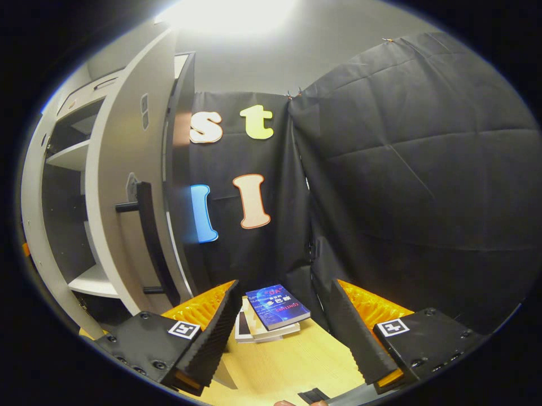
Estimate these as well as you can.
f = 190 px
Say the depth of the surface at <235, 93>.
Close to 0.941 meters.
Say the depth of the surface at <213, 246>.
Close to 0.854 meters.
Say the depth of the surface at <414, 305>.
Close to 0.402 meters.
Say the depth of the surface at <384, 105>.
Close to 0.462 meters.
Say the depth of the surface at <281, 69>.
Close to 1.059 meters.
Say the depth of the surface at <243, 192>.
Close to 0.921 meters.
